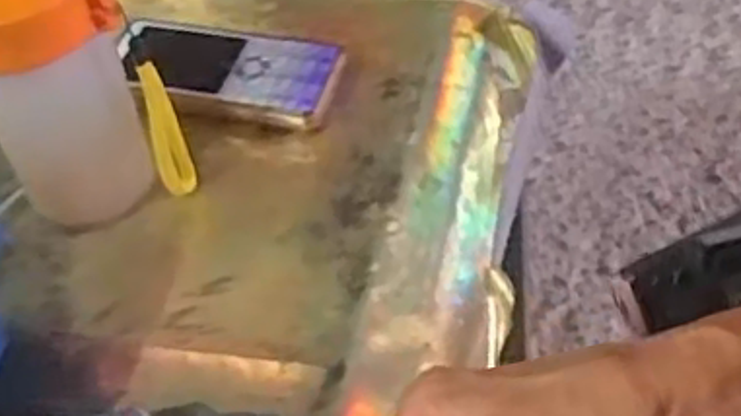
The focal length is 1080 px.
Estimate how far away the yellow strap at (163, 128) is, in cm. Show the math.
Opposite edges: (139, 65), (185, 195)
True size parallel to the image plane ≈ 6.3 cm
Size in the image = sqrt((185 - 139)^2 + (195 - 65)^2) = 138 px
Distance from the camera = focal length * true size / size in the image = 1080 * 6.3 / 138 = 49.3 cm
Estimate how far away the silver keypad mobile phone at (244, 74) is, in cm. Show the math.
Opposite edges: (119, 53), (336, 83)
True size parallel to the image plane ≈ 11.4 cm
Size in the image = sqrt((336 - 119)^2 + (83 - 53)^2) = 219 px
Distance from the camera = focal length * true size / size in the image = 1080 * 11.4 / 219 = 56.2 cm
